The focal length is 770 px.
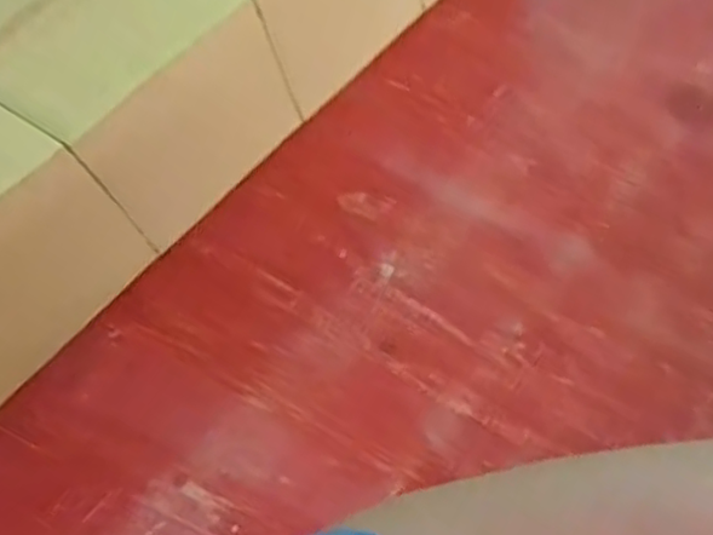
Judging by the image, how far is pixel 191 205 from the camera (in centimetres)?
58.5

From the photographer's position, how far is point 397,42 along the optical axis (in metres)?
0.694

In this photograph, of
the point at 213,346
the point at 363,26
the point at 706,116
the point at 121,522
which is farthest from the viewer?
the point at 363,26

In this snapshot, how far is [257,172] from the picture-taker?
2.045 feet

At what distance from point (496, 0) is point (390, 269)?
1.001 feet

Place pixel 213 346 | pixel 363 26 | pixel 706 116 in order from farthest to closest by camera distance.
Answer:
pixel 363 26 > pixel 706 116 > pixel 213 346

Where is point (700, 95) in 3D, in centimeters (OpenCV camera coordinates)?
(27.2, -13.5, 61.2)

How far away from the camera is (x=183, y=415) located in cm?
50.3

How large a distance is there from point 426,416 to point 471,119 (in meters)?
0.262

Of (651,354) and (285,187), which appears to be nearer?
(651,354)

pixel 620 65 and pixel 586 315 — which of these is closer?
pixel 586 315

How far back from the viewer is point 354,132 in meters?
0.637

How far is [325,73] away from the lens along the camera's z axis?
644 mm

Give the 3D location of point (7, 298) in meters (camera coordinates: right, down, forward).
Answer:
(-0.212, 0.021, 0.492)

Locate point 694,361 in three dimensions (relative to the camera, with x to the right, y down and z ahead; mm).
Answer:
(217, 60, 475)

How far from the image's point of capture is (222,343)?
533mm

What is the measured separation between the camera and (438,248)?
0.556 metres

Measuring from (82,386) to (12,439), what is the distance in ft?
0.175

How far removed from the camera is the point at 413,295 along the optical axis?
0.536 m

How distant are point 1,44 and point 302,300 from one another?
0.266 meters

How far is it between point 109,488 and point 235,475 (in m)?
0.077

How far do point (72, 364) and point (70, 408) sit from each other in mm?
39

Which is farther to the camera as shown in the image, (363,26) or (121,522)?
(363,26)
